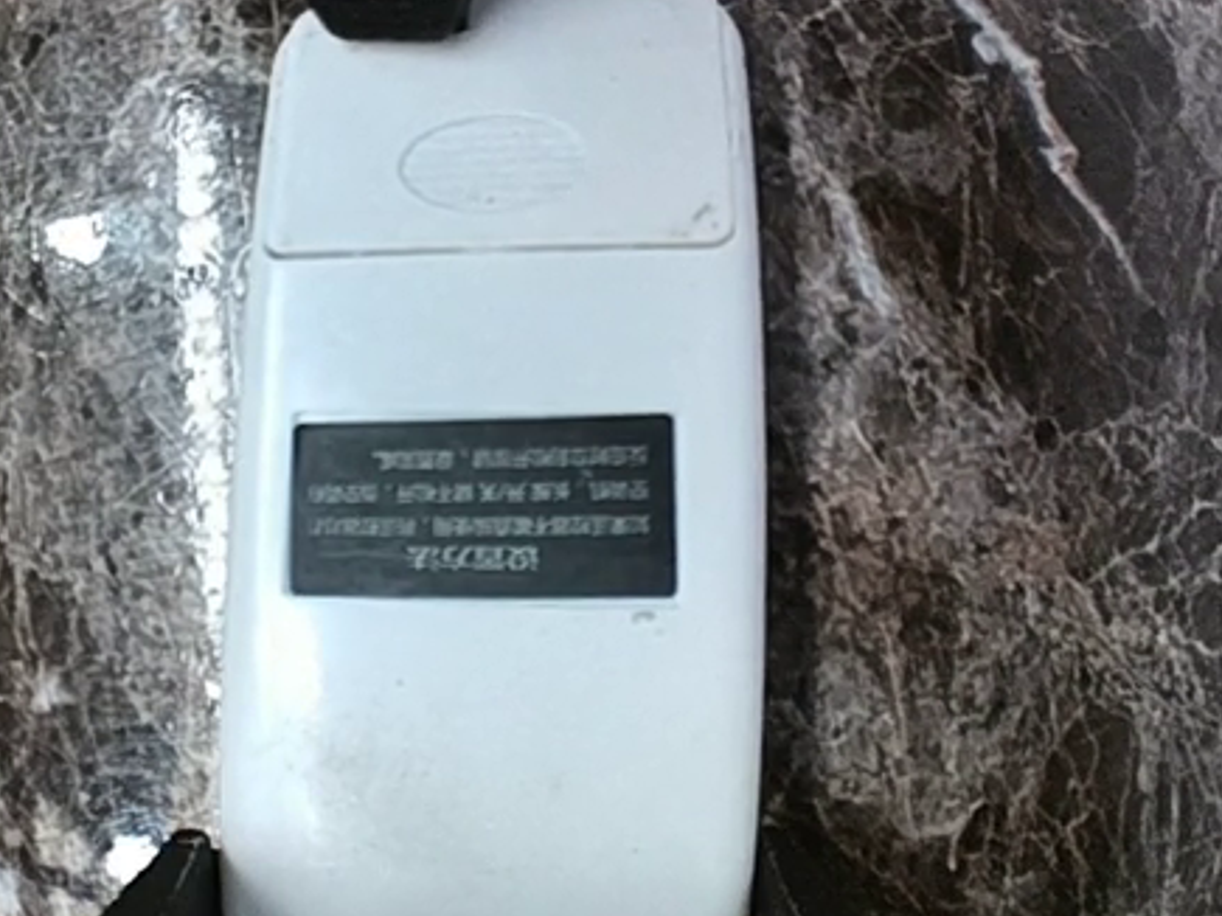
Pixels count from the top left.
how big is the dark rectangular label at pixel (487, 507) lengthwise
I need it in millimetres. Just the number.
36

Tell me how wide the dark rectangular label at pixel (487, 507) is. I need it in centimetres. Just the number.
1.7

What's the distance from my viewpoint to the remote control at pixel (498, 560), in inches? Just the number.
3.5

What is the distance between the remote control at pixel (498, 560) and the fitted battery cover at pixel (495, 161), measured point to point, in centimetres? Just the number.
4.0

